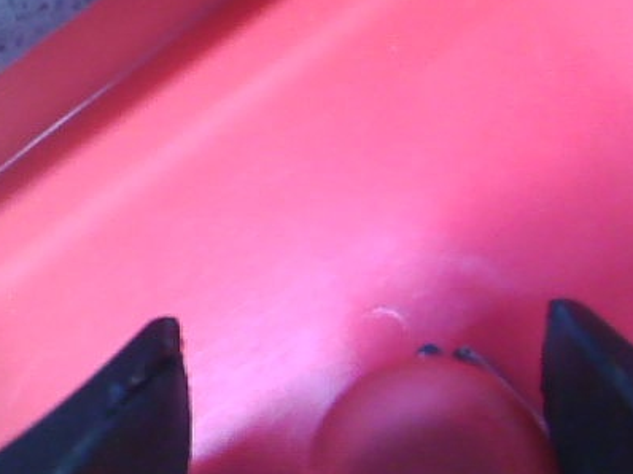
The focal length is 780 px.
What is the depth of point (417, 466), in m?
0.10
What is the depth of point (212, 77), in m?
0.22
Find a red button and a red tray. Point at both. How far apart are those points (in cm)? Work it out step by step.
Red button: at (434, 462), depth ~ 10.5 cm
Red tray: at (519, 108), depth ~ 20.0 cm
Difference in the image plane ~ 6.1 cm
Depth difference = 20.0 - 10.5 = 9.5 cm
Straight-line distance = sqrt(difference in the image plane**2 + depth difference**2) = sqrt(6.1**2 + 9.5**2) = 11.3 cm
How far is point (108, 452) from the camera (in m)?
0.08
